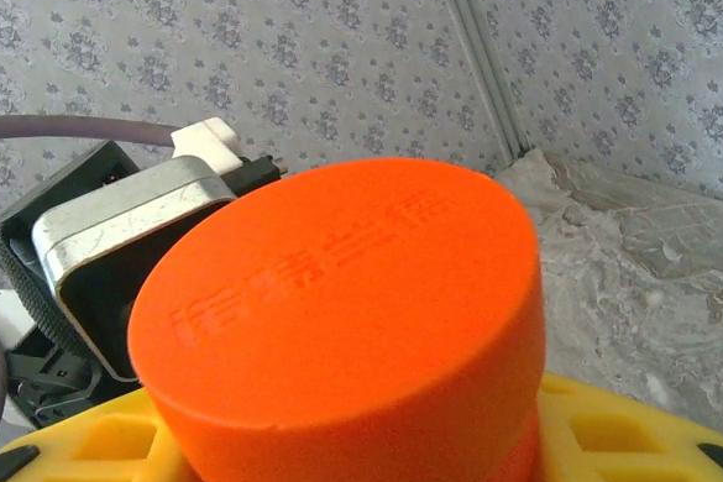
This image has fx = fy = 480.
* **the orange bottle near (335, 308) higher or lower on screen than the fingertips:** higher
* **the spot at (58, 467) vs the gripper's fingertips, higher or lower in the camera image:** lower
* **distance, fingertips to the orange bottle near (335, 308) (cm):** 5
